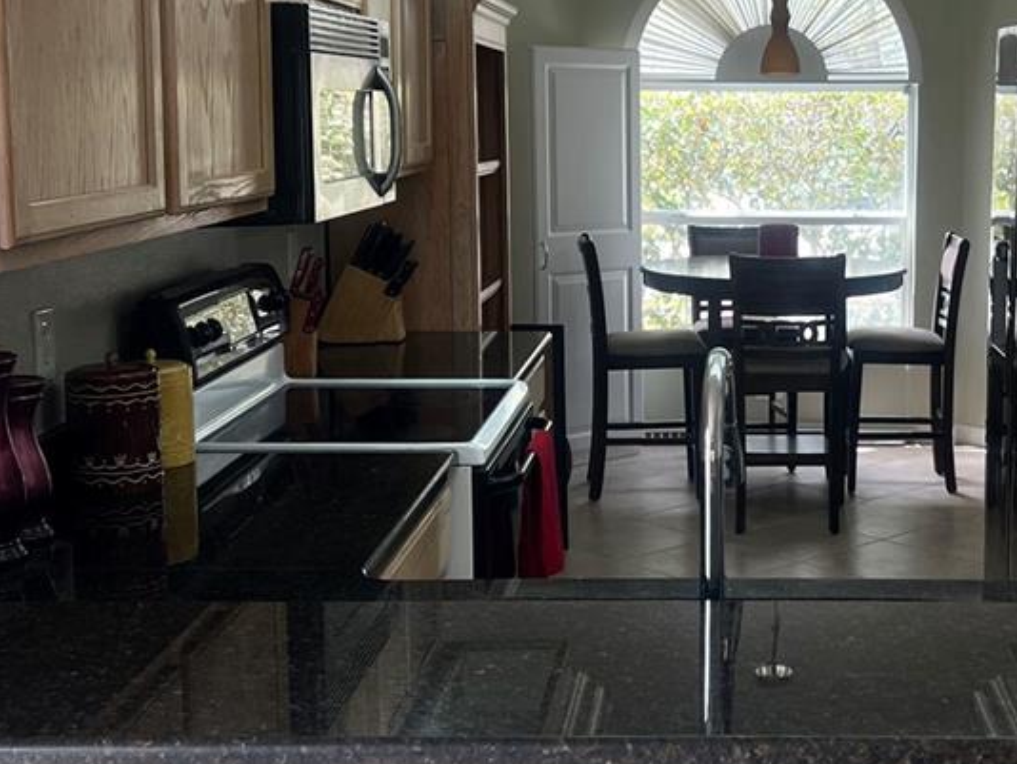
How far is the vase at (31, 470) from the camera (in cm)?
262.7
